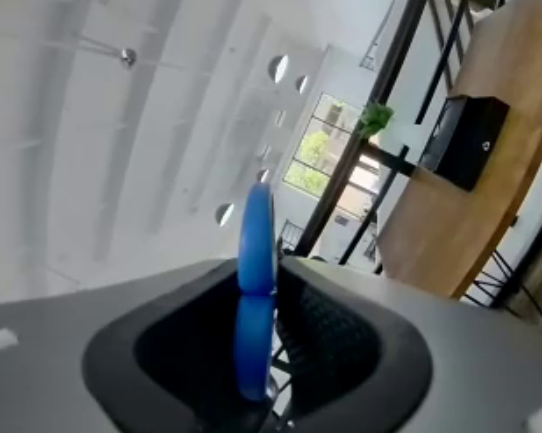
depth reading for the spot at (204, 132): 17 feet
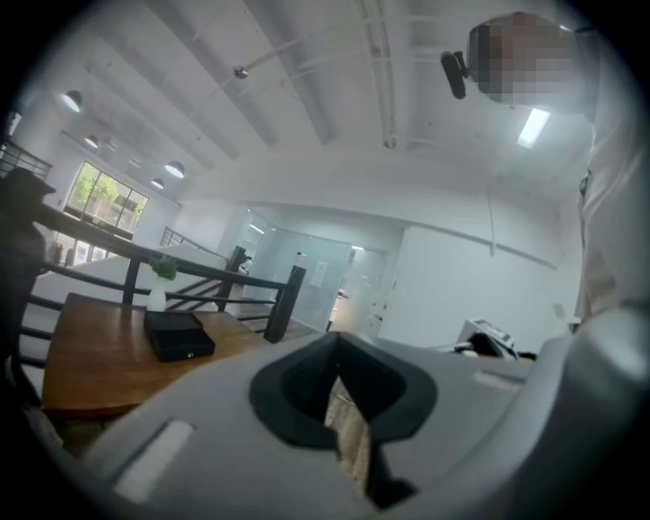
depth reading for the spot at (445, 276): 5 feet
